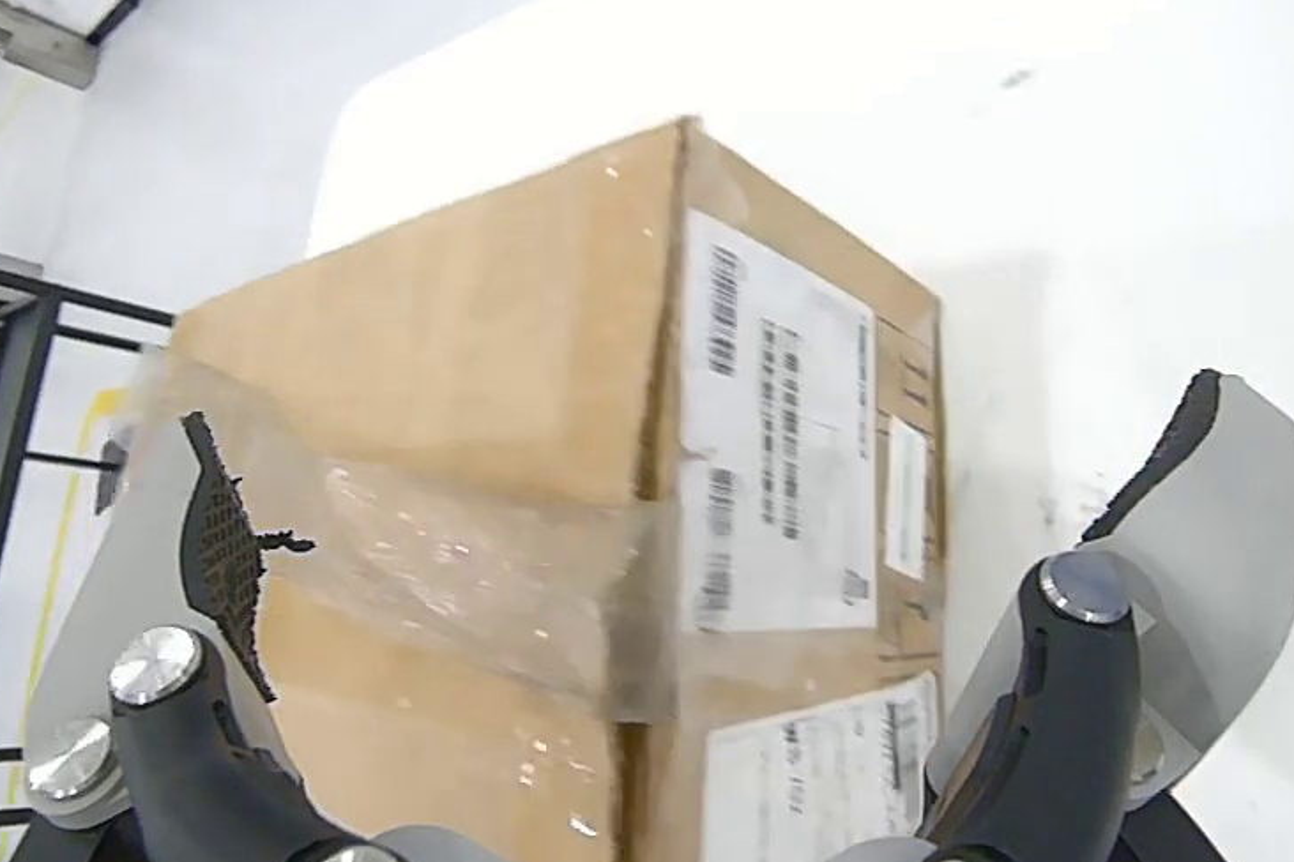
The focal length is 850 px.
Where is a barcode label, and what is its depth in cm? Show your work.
Location: (725, 258)
Edge pixels: (721, 375), (725, 248)
Apparent size = sqrt((725 - 721)^2 + (375 - 248)^2) = 127 px
True size ≈ 3.2 cm
Depth = focal length * true size / apparent size = 850 * 3.2 / 127 = 21.4 cm
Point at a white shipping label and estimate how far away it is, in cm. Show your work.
Location: (780, 355)
Edge pixels: (775, 252), (779, 630)
Apparent size = sqrt((779 - 775)^2 + (630 - 252)^2) = 378 px
True size ≈ 9.8 cm
Depth = focal length * true size / apparent size = 850 * 9.8 / 378 = 22.0 cm
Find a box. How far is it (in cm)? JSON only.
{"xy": [631, 324], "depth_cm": 20.3}
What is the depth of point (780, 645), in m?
0.213
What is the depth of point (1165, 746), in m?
0.077
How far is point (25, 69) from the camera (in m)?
3.993
